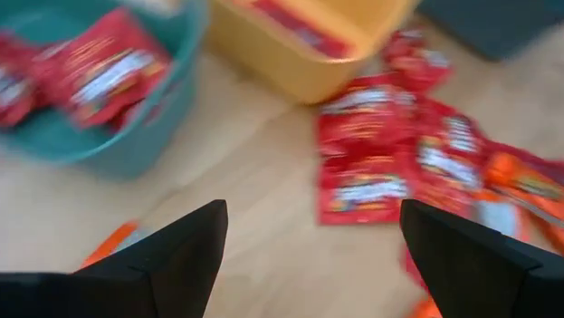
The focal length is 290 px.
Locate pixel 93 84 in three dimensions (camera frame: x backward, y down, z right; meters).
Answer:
(-0.219, -0.055, -0.140)

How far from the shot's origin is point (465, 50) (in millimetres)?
331

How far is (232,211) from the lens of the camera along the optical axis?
0.754ft

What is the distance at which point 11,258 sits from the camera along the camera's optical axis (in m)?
0.199

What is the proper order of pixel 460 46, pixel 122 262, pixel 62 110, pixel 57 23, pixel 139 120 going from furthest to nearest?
pixel 460 46, pixel 57 23, pixel 62 110, pixel 139 120, pixel 122 262

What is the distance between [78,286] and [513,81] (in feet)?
1.367

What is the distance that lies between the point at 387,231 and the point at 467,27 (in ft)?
0.807

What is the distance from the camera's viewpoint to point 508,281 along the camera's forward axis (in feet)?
0.200

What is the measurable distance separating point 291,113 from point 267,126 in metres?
0.027

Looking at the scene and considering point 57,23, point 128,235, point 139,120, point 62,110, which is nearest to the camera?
point 139,120

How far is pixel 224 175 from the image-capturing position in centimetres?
24.0

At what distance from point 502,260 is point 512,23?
32.1cm

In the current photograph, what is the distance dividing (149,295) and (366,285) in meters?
0.196

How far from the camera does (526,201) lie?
250 millimetres

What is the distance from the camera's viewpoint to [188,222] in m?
0.085

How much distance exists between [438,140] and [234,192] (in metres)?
0.179

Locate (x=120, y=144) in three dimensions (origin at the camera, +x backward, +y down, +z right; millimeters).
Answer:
(-164, -8, -90)

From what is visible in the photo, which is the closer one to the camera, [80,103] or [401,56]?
[80,103]

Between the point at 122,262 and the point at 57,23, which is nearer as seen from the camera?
the point at 122,262

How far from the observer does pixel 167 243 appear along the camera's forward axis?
0.072 metres

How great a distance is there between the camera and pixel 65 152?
0.742ft

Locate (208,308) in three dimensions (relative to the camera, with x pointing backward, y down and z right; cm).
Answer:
(-20.3, 10.4, -5.1)

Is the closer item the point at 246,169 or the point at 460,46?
the point at 246,169
